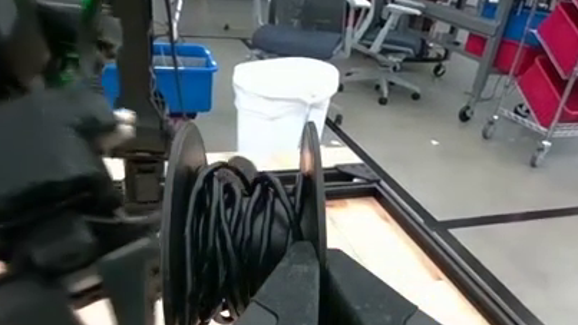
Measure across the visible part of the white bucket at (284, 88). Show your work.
Physical size ~ 37.7 cm
Edge pixels: (237, 111), (329, 104)
Apparent size = sqrt((329 - 237)**2 + (111 - 104)**2) = 92 px
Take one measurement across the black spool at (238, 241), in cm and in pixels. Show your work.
Physical size ~ 3.8 cm
Edge pixels: (161, 241), (326, 241)
Apparent size = 326 - 161 = 165 px
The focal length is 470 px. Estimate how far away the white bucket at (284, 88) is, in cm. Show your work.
Depth = focal length * physical size / apparent size = 470 * 37.7 / 92 = 192.6 cm
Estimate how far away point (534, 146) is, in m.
3.066
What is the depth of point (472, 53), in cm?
337.0
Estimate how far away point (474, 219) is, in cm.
220.5
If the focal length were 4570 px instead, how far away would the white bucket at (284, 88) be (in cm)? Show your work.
Depth = focal length * physical size / apparent size = 4570 * 37.7 / 92 = 1872.7 cm
